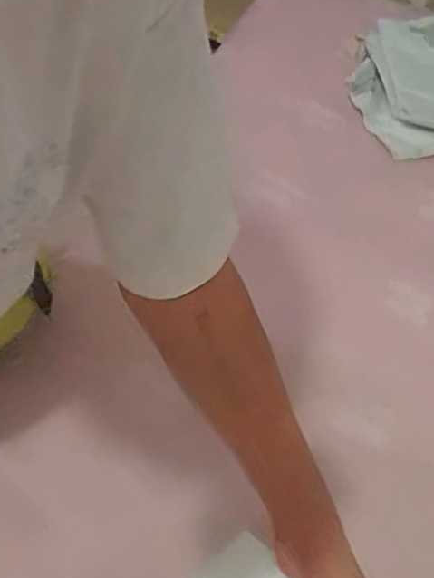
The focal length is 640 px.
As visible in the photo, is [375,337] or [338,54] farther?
[338,54]

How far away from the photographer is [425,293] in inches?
33.42

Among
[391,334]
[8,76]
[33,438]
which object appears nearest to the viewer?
[8,76]

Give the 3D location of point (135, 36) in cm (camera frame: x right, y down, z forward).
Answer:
(-3.7, -11.5, 28.9)

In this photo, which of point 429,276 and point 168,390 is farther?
point 429,276

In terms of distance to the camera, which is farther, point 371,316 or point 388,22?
point 388,22

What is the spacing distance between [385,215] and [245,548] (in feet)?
1.859

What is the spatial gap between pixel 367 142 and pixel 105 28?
779 mm

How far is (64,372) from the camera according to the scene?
0.714 metres

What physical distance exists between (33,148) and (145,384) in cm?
44.1

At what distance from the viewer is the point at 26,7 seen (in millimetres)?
252

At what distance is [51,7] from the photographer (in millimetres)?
258

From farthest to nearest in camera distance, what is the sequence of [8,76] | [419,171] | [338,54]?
[338,54], [419,171], [8,76]

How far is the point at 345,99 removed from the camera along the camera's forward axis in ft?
3.377

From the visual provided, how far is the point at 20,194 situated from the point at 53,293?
0.430 meters

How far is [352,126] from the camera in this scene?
3.318 ft

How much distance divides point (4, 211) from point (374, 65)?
877mm

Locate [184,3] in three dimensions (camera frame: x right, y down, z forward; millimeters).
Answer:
(-15, -136, 300)

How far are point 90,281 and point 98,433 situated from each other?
17.0 cm

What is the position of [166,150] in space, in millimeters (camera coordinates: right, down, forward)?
(-28, -78, 358)

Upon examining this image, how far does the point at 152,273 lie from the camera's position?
1.295 feet

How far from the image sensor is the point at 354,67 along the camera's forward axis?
3.472ft

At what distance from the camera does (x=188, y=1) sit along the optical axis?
0.999 ft
